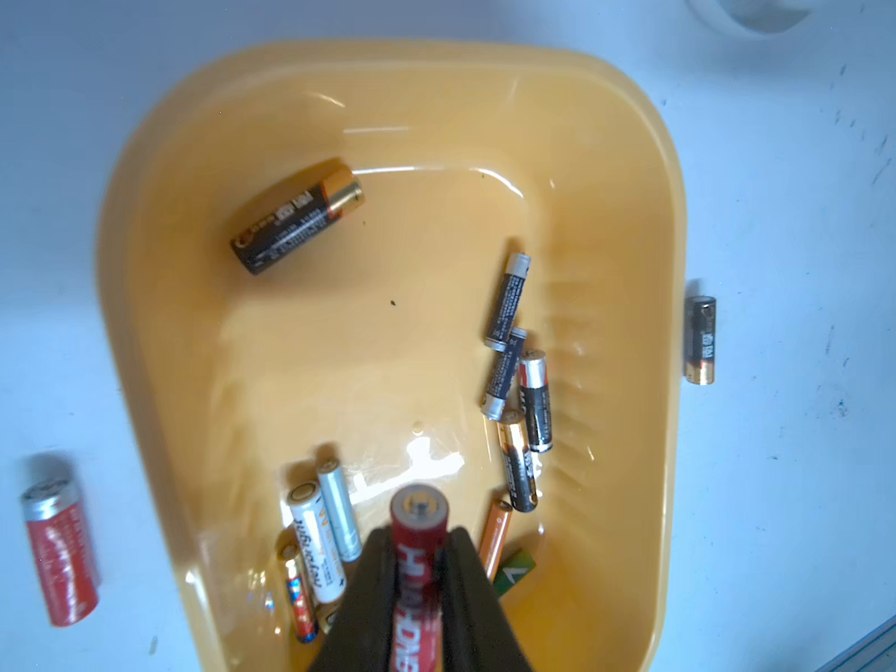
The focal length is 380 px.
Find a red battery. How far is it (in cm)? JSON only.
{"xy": [54, 519], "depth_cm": 12.5}
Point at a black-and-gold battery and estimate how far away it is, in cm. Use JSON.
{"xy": [331, 199], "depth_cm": 13.4}
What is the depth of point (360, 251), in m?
0.152
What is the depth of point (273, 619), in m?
0.154
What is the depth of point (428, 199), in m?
0.157
